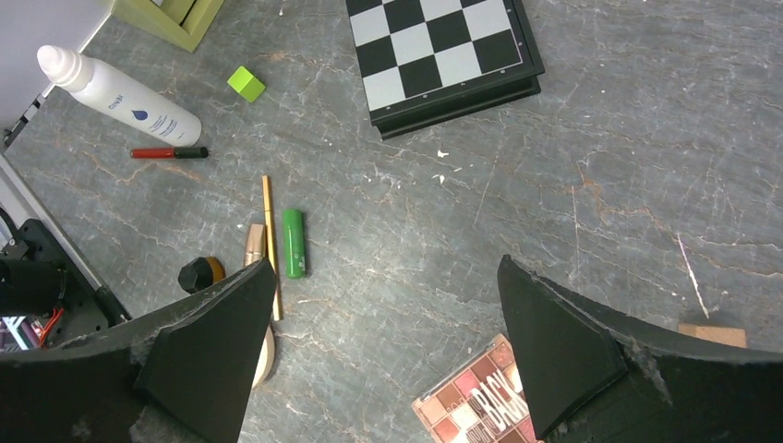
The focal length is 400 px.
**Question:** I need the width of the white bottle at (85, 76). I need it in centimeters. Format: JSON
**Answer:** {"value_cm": 4.1}

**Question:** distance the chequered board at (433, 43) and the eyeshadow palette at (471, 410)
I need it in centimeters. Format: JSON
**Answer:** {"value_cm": 32.6}

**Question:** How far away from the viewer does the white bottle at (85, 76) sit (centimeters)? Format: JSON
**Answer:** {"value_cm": 34.0}

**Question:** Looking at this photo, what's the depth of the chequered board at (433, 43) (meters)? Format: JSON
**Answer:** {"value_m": 0.369}

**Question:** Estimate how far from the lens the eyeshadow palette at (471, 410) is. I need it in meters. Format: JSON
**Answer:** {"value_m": 0.332}

